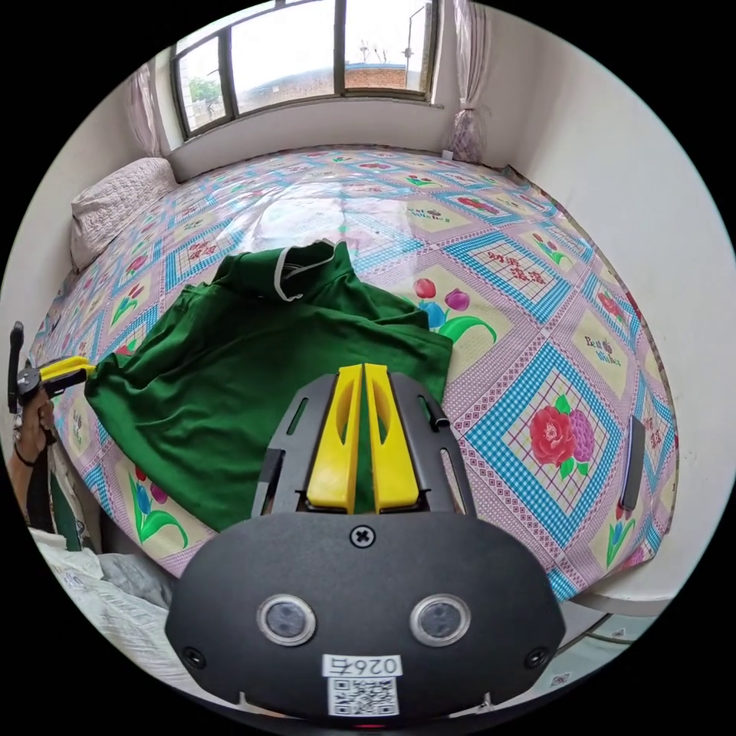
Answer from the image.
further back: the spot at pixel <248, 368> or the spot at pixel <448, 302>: The spot at pixel <448, 302>
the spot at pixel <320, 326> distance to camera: 332 millimeters
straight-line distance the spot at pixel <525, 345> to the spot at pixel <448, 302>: 173 millimeters
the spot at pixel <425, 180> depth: 745 millimeters
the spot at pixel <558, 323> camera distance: 372 millimeters
